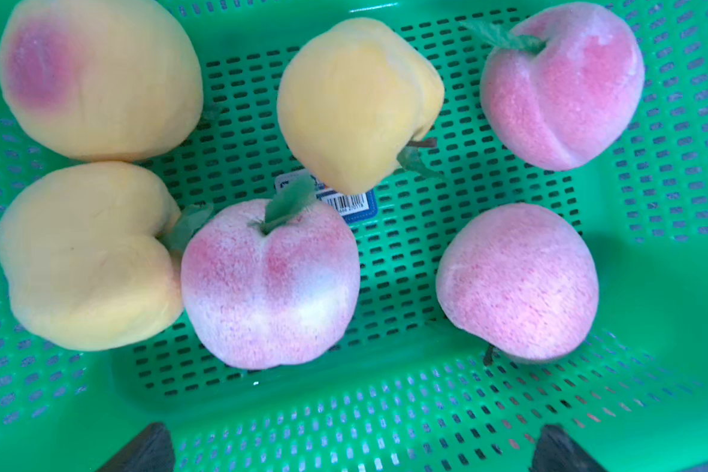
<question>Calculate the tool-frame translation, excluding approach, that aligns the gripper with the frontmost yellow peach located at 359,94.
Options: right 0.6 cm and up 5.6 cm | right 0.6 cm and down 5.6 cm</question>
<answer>right 0.6 cm and up 5.6 cm</answer>
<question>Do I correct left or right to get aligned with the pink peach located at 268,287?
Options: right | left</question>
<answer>left</answer>
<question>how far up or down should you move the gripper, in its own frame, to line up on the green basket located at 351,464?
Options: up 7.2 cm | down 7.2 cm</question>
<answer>down 7.2 cm</answer>
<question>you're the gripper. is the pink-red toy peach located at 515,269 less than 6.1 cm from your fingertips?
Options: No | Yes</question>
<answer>No</answer>
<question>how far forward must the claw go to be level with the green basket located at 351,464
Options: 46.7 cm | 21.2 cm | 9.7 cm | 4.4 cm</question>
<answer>4.4 cm</answer>
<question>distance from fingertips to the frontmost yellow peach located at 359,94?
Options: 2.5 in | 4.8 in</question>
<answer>4.8 in</answer>
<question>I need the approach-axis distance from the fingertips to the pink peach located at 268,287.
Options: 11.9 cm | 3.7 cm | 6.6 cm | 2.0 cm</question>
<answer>6.6 cm</answer>
